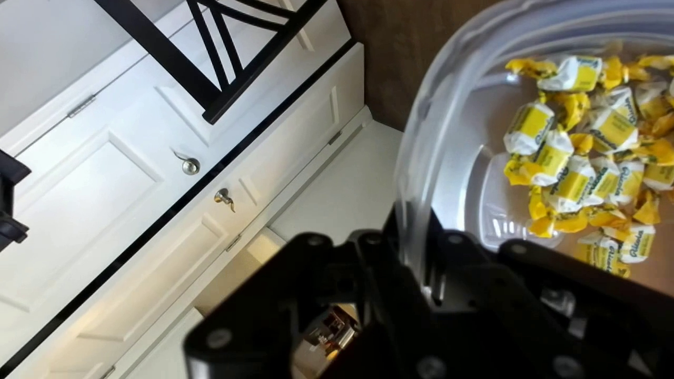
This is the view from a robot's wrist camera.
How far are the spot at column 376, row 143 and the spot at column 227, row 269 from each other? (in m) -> About 1.00 m
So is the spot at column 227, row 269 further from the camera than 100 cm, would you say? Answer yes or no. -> Yes
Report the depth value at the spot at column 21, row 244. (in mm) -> About 1156 mm
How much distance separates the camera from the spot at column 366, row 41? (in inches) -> About 67 in
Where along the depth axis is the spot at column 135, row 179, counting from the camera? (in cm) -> About 131 cm
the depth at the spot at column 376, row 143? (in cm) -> About 208 cm
